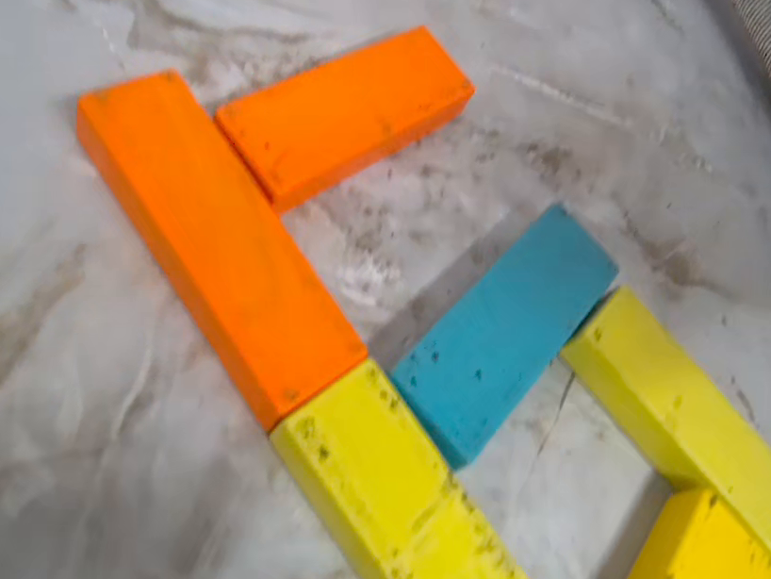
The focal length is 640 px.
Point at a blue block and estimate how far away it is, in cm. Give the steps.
Pixel: (483, 354)
Opposite edges: (464, 297), (544, 371)
Size in pixels = sqrt((544 - 464)^2 + (371 - 297)^2) = 109 px
Real size: about 2.9 cm
Depth = focal length * real size / size in pixels = 640 * 2.9 / 109 = 17.0 cm
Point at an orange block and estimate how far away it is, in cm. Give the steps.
Pixel: (307, 130)
Opposite edges: (324, 64), (376, 161)
Size in pixels = sqrt((376 - 324)^2 + (161 - 64)^2) = 110 px
Real size: about 3.1 cm
Depth = focal length * real size / size in pixels = 640 * 3.1 / 110 = 18.0 cm
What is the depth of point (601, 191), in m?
0.239
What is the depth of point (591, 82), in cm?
26.5
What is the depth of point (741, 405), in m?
0.221
